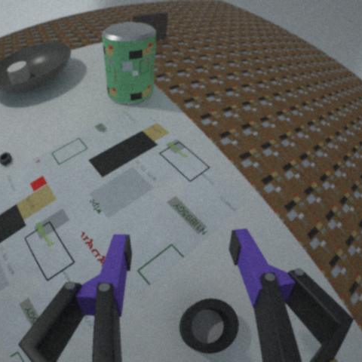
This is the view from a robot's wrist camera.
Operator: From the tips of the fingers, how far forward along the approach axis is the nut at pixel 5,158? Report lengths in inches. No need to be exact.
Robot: 6 inches.
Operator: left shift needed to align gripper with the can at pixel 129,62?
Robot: Yes.
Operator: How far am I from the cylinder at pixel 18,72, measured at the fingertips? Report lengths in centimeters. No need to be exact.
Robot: 43 centimeters.
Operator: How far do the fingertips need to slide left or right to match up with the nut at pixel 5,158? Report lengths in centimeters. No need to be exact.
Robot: Left: 21 centimeters.
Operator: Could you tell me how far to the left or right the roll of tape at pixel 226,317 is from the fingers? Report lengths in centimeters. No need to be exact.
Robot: Right: 4 centimeters.
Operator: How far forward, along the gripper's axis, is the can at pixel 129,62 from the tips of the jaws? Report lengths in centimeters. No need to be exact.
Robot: 23 centimeters.
